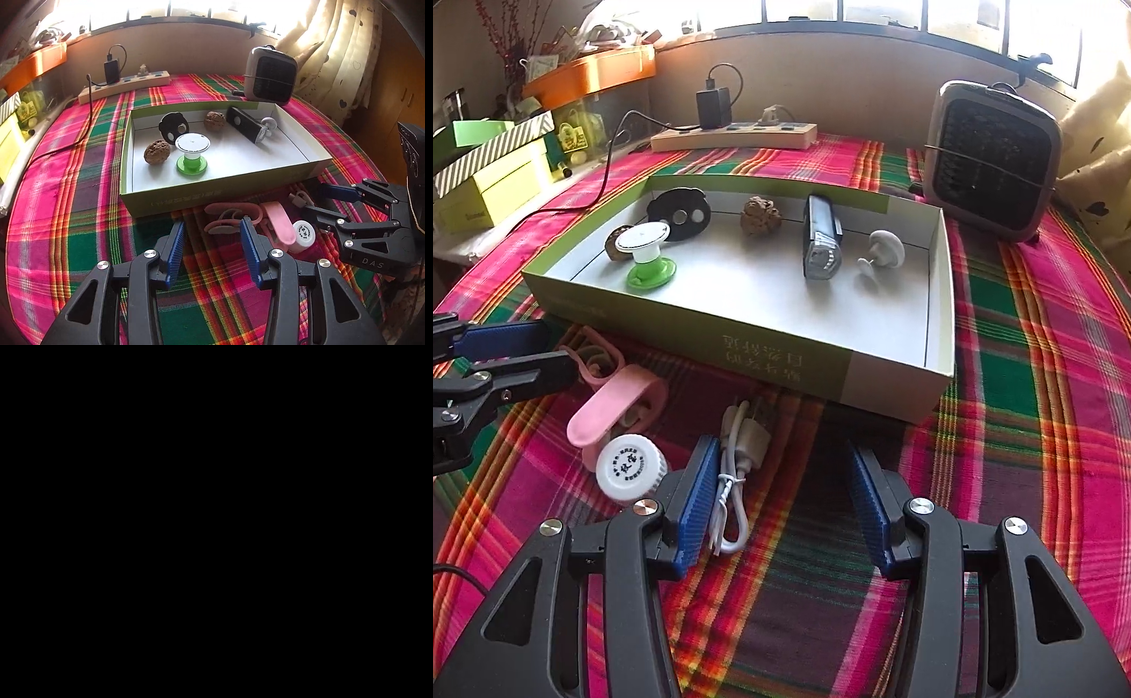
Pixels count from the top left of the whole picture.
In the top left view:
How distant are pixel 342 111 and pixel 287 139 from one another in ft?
2.634

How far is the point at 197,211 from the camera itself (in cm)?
14.8

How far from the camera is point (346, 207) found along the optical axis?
0.567 feet

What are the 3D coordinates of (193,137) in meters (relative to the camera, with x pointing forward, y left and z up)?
(0.163, 0.019, 0.044)

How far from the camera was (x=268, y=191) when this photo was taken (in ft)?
0.569

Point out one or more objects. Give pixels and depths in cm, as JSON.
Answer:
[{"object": "pink strap", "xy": [233, 207], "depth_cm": 14.4}, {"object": "black disc", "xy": [174, 126], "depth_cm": 19.2}, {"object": "black light", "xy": [247, 124], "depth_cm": 22.0}, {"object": "green-sided box", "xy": [213, 195], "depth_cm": 14.2}, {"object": "white cap", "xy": [304, 235], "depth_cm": 12.2}, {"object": "pink clip", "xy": [280, 223], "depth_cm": 12.4}]

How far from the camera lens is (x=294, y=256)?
12.6 centimetres

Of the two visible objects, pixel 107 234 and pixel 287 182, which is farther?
pixel 287 182

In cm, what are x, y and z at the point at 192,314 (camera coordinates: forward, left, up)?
(9.1, 1.5, -9.9)

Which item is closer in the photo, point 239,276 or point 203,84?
point 239,276

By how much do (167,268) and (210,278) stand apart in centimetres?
5.6

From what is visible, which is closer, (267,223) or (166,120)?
(267,223)

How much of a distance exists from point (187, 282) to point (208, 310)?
2.8 centimetres

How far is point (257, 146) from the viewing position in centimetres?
22.0

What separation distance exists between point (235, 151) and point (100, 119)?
0.836 ft

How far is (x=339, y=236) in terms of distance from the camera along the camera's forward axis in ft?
0.336

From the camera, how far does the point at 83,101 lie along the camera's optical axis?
29.1 cm

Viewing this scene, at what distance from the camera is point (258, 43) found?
1.481 feet
